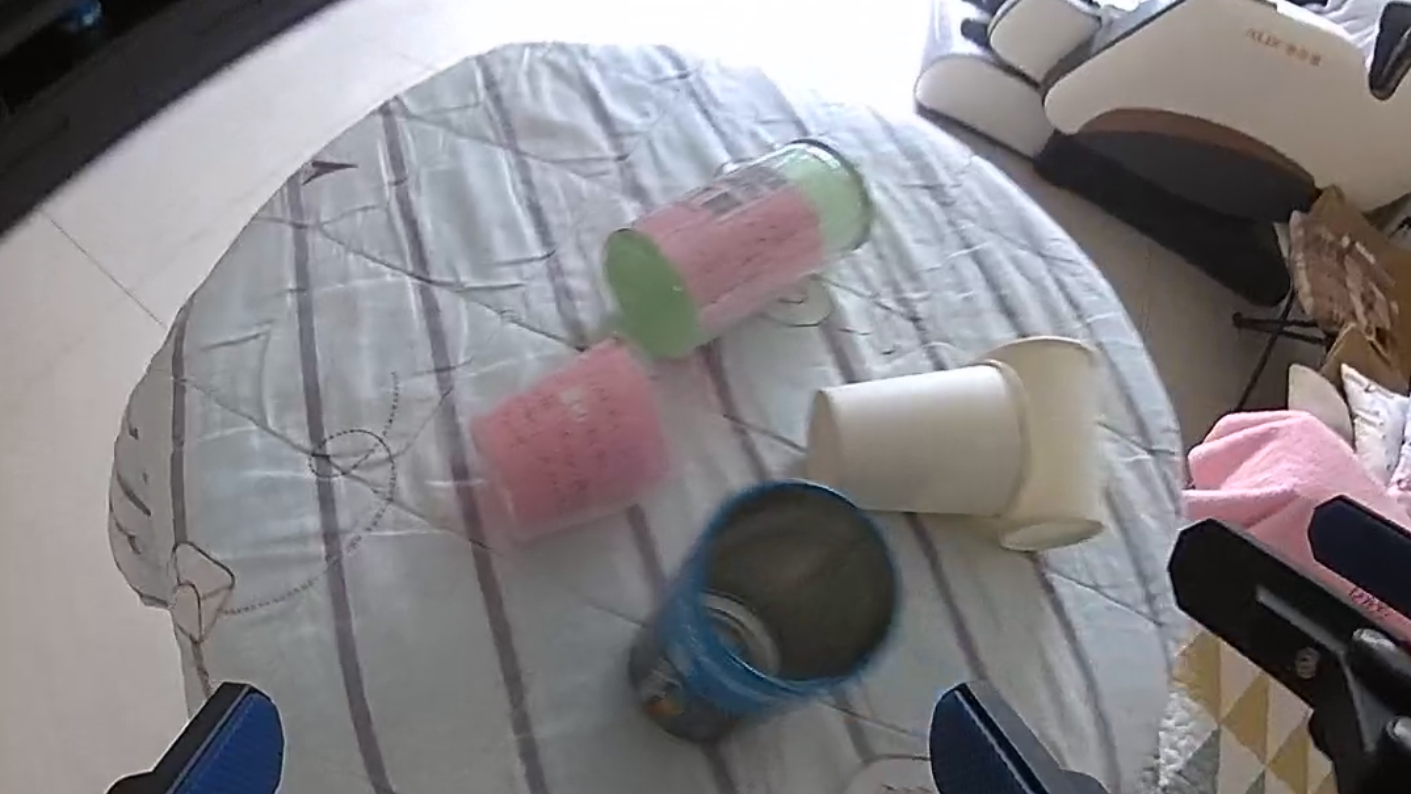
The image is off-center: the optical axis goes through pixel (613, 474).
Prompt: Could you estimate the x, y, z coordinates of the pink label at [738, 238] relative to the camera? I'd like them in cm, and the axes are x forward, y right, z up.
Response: (34.4, 6.1, 9.7)

